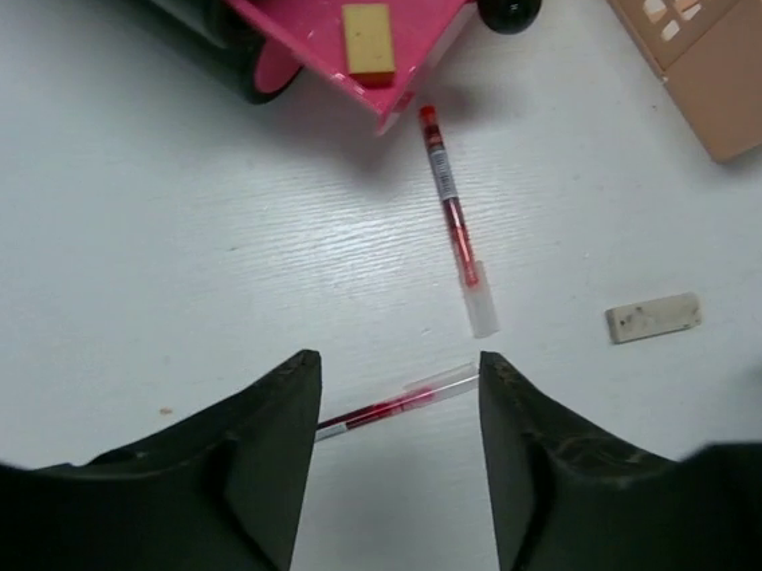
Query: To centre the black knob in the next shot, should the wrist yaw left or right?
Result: Right.
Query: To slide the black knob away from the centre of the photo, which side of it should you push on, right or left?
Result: Left.
